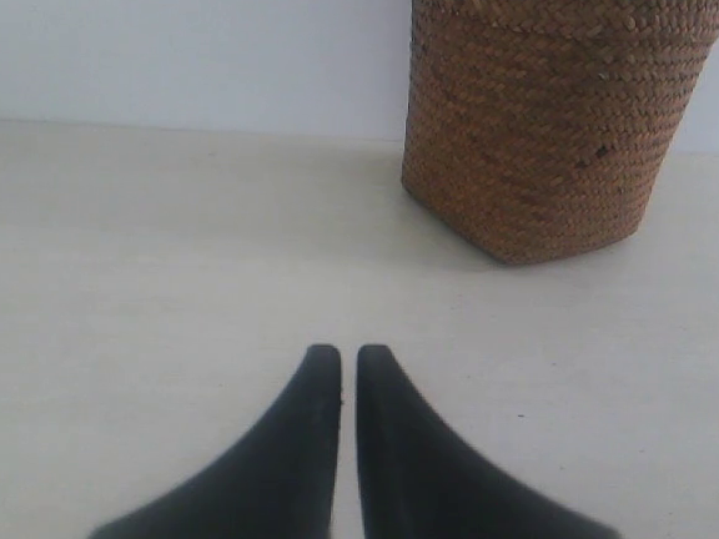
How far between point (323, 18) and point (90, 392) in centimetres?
41.9

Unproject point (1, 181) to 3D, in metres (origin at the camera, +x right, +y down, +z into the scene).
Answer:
(-0.304, -0.075, 0.524)

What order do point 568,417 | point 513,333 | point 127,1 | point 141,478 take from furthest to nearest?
point 127,1, point 513,333, point 568,417, point 141,478

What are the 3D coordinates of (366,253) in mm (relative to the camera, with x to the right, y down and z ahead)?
(5, -12, 485)

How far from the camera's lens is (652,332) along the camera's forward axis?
1.427ft

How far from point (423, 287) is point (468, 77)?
154 mm

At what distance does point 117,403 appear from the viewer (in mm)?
341

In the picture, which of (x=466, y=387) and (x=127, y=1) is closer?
(x=466, y=387)

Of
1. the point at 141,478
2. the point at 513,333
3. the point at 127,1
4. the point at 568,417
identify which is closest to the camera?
the point at 141,478

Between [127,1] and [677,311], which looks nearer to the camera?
[677,311]

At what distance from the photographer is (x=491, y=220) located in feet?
1.57

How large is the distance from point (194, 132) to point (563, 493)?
1.638 feet

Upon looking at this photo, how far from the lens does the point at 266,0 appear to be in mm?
583

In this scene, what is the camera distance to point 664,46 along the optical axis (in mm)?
395

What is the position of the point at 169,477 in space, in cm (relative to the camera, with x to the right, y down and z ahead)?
(-9.3, 10.2, 30.7)

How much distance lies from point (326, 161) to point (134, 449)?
0.37 metres

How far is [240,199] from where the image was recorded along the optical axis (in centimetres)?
53.8

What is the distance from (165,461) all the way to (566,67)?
1.097 ft

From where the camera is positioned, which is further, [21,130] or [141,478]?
[21,130]

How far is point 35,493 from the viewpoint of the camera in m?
0.29

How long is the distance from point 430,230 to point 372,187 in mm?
85

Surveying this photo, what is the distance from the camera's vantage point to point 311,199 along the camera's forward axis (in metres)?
0.55

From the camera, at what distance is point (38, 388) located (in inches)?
13.56
